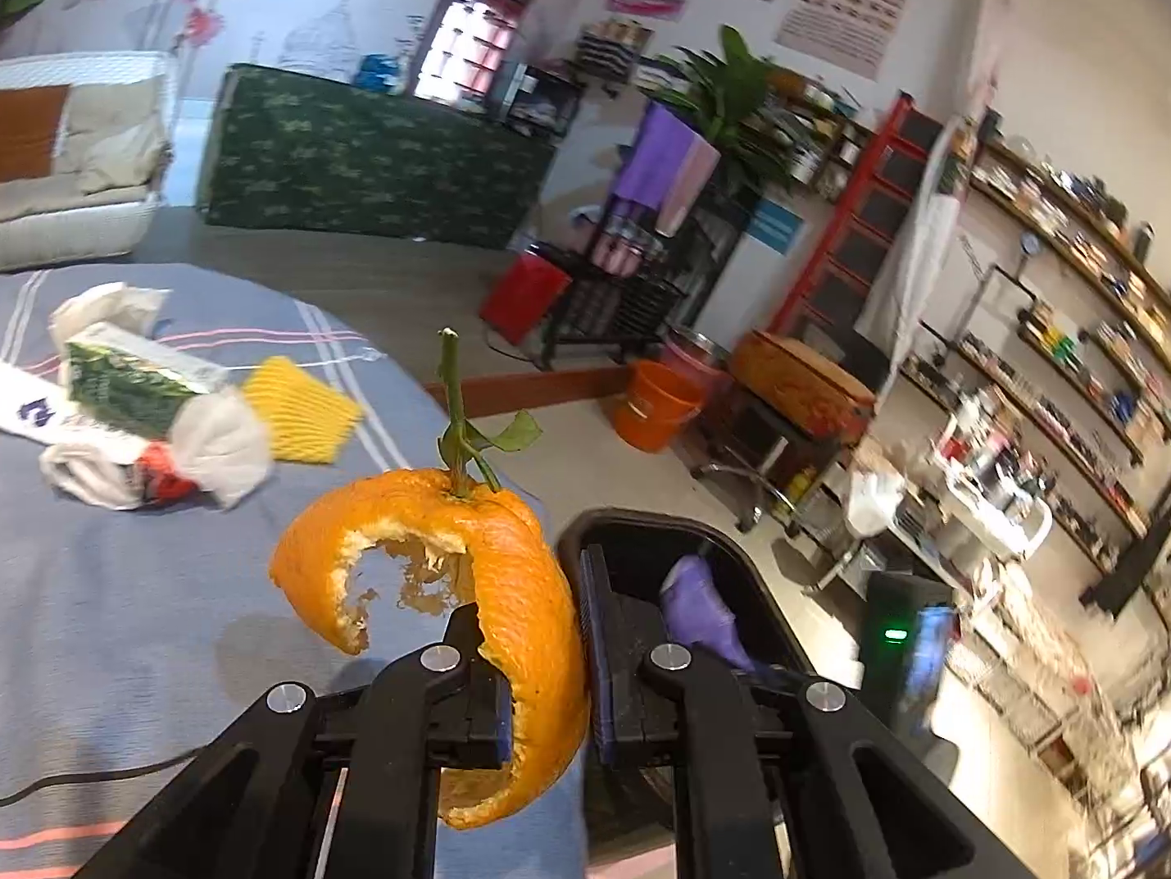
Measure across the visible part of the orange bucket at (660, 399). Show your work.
Actual span ≈ 23.8 cm
Opposite edges: (626, 394), (684, 423)
Span in pixels = √((684 − 626)² + (423 − 394)²) = 65 px
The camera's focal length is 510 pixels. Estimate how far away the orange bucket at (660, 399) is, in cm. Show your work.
Distance from the camera = focal length × actual span ÷ span in pixels = 510 × 23.8 ÷ 65 = 186.7 cm
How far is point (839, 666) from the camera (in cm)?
125.5
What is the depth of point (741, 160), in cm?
178.0
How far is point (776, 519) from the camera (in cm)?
184.9
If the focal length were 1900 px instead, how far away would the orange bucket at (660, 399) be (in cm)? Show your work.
Distance from the camera = focal length × actual span ÷ span in pixels = 1900 × 23.8 ÷ 65 = 695.7 cm
